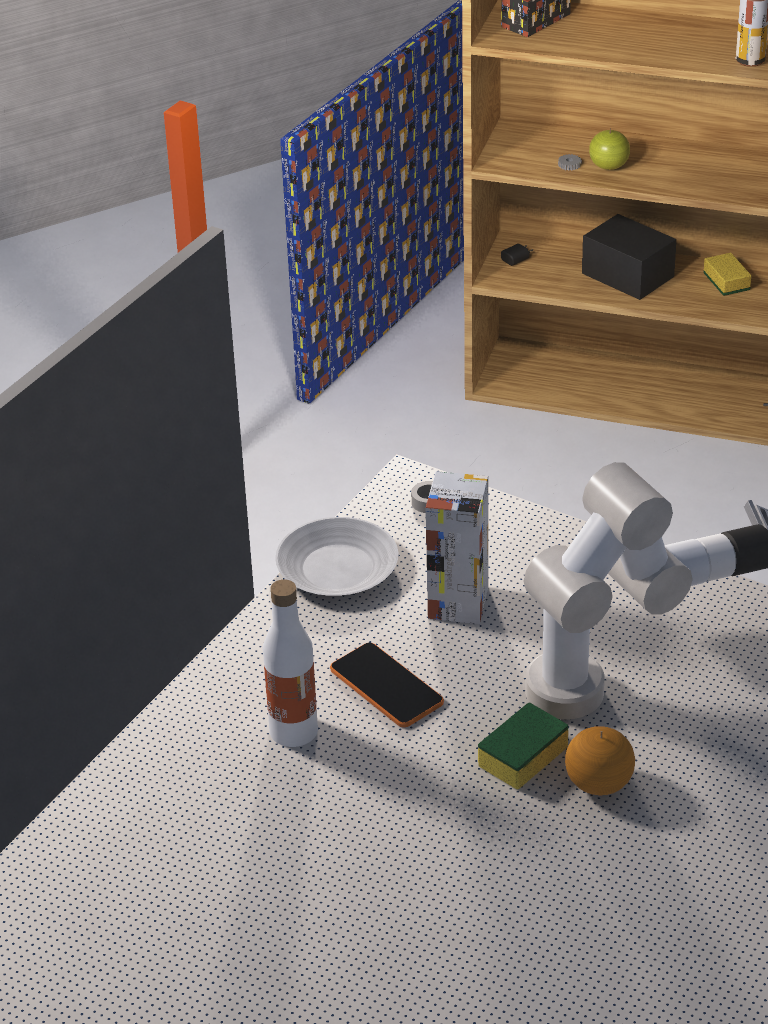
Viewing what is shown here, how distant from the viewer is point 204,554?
339.3cm

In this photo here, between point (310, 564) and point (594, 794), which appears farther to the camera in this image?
point (310, 564)

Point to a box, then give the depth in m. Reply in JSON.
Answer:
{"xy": [457, 547], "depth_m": 2.830}

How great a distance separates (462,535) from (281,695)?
32.0 cm

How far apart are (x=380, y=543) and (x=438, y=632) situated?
18.2 centimetres

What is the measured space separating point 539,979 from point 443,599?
0.60m

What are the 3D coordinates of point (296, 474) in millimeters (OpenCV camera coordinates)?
(-174, -74, 4445)

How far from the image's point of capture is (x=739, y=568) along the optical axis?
2820mm

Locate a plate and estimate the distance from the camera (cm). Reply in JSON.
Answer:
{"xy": [337, 556], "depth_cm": 301.4}

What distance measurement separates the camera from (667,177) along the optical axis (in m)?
4.25

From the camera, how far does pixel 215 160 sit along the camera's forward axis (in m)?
5.33

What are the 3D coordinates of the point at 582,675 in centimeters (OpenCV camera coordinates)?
(24.4, 20.1, 274.9)

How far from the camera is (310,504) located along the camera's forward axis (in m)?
4.37

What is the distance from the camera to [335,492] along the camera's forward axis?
4.40m

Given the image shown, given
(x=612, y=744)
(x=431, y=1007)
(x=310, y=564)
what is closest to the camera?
(x=431, y=1007)

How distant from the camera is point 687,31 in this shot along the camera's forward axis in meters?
4.14

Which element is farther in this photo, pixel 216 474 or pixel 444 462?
pixel 444 462

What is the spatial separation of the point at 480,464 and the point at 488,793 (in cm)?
183.7

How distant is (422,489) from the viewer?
122.40 inches
